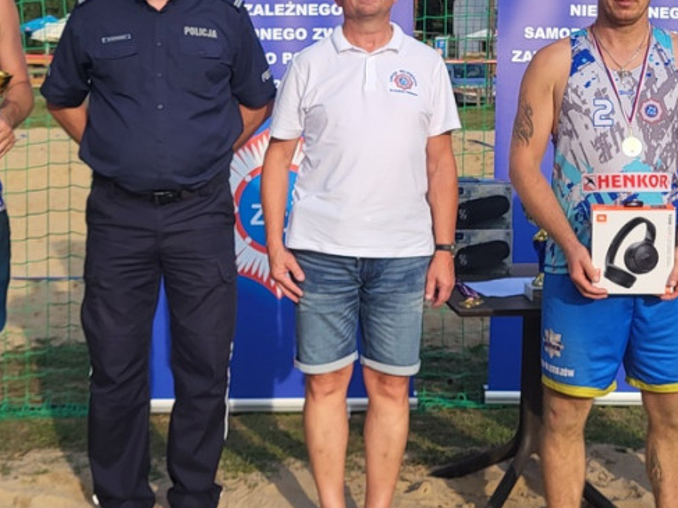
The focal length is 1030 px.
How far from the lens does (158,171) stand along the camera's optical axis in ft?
10.5

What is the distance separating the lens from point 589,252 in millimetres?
2931

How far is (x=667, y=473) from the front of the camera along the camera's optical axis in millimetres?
3151

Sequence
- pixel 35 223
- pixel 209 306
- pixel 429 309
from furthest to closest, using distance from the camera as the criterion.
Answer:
pixel 35 223 > pixel 429 309 > pixel 209 306

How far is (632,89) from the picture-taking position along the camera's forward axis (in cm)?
292

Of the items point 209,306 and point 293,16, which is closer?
point 209,306

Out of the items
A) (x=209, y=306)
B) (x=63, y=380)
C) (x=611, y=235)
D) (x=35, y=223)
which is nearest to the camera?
(x=611, y=235)

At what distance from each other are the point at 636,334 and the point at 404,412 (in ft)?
2.68

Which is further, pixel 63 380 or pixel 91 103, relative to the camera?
pixel 63 380

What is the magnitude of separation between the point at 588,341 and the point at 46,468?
2.32 m

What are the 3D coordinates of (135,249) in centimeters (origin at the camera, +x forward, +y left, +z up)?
(331, 64, 2)

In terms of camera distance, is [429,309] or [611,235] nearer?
[611,235]

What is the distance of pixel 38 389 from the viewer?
5.14 metres

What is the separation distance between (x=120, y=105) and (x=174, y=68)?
20 cm

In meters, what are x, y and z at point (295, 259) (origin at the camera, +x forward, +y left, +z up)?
(3.29, 0.13, -0.01)

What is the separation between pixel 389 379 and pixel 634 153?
107 centimetres

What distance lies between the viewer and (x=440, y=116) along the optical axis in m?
3.24

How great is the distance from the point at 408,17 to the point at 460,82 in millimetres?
3571

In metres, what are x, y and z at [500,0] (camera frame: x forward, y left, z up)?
(4.33, -0.69, 1.09)

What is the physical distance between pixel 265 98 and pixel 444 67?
630 mm

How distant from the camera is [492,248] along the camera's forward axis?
156 inches

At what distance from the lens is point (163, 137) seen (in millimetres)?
3198

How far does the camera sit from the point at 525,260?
15.0 ft
